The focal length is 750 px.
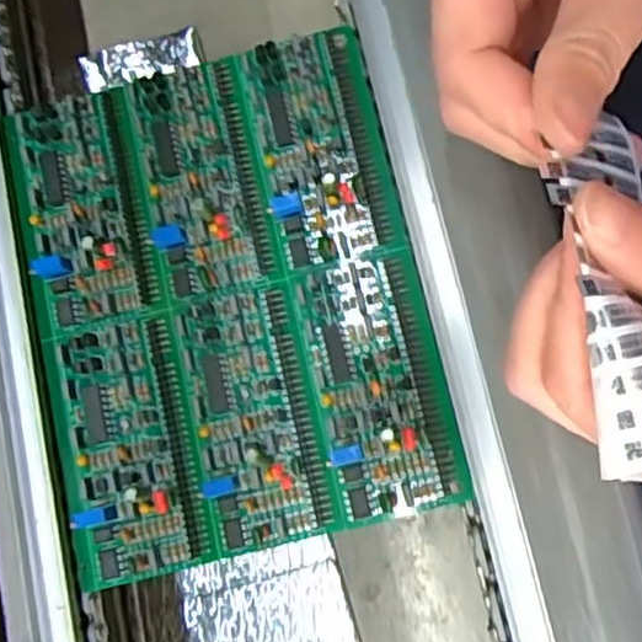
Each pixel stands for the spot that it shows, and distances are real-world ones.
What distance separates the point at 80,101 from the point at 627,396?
209 millimetres

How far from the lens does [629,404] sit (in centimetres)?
15.0

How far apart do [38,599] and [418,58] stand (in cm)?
21.0

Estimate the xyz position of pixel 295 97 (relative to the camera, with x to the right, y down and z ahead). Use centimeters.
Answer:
(-0.8, -7.7, 25.9)

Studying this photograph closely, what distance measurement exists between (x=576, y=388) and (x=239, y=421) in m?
0.115

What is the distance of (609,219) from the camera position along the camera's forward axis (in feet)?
0.507

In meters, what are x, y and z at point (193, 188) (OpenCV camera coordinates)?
(-0.043, -0.045, 0.256)

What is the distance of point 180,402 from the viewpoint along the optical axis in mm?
246

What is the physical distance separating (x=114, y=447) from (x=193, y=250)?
7.0cm

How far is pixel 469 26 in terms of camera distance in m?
0.172

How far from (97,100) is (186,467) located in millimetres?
132

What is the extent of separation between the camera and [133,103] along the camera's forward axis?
0.868 ft

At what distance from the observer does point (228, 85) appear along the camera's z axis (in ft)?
0.858

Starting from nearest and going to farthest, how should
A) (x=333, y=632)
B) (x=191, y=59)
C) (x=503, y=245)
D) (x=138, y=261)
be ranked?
1. (x=503, y=245)
2. (x=138, y=261)
3. (x=333, y=632)
4. (x=191, y=59)

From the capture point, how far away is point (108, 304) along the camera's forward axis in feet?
0.834

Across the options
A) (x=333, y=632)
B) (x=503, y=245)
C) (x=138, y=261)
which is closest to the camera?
(x=503, y=245)

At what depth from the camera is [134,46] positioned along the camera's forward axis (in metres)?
0.371

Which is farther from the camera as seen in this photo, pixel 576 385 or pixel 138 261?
pixel 138 261

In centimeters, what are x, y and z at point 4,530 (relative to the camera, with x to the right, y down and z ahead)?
(-9.7, 6.4, 23.2)

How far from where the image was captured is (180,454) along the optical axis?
9.55 inches

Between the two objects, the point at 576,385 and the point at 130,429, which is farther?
the point at 130,429

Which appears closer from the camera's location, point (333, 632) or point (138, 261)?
point (138, 261)

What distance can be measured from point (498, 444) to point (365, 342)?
0.053m
